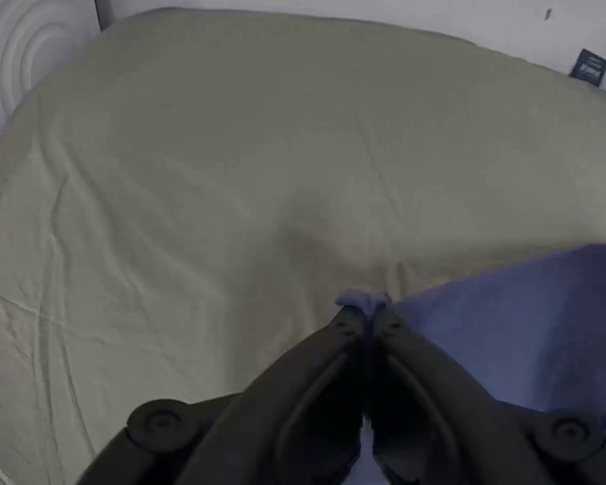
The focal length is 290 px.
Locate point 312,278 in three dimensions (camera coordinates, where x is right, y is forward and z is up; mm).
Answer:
(8, 272, -33)

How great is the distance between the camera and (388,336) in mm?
90

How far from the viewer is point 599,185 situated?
1.073 feet

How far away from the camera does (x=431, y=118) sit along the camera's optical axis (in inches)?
15.73

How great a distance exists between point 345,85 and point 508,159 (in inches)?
11.89

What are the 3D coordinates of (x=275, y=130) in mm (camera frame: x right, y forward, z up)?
(-41, 376, 149)

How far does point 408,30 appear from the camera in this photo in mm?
650

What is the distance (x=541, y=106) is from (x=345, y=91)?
478 millimetres

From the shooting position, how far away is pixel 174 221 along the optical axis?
0.304 meters

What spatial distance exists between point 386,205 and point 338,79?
28.4 centimetres

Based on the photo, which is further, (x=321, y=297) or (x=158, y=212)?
(x=158, y=212)

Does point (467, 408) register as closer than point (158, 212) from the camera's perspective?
Yes

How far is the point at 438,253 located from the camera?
0.918 feet

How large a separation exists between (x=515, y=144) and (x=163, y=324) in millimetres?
551

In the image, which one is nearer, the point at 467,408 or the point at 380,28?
the point at 467,408

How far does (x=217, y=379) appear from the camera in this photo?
0.231 m

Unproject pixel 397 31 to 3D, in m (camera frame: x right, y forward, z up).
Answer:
(0.244, 0.637, 0.591)

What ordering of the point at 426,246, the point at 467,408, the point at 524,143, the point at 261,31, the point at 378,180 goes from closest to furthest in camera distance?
1. the point at 467,408
2. the point at 426,246
3. the point at 378,180
4. the point at 524,143
5. the point at 261,31

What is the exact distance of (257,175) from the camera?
0.333 metres

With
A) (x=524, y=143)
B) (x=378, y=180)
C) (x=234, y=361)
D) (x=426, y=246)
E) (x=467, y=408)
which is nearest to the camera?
(x=467, y=408)

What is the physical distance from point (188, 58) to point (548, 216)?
27.90 inches

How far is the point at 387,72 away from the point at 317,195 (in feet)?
1.155

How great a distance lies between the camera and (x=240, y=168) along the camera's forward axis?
0.340 m
